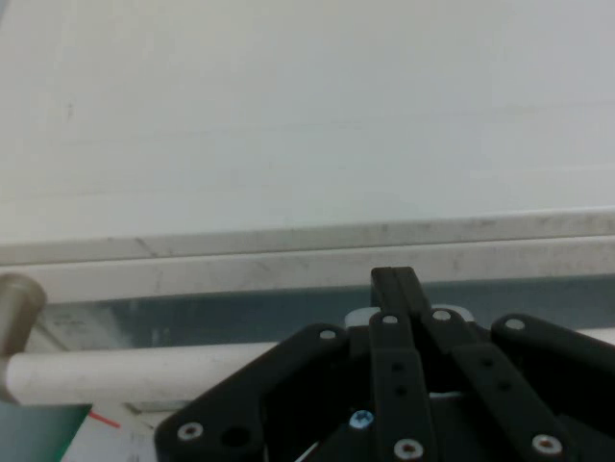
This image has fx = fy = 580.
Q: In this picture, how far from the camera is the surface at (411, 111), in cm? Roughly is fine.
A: 24 cm
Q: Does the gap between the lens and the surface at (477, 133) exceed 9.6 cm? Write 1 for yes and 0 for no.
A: 1
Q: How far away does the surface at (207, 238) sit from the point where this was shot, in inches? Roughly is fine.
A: 8 in
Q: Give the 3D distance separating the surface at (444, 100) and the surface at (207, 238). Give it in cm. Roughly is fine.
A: 11 cm
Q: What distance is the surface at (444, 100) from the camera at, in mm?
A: 236 mm
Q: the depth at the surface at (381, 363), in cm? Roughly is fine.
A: 12 cm
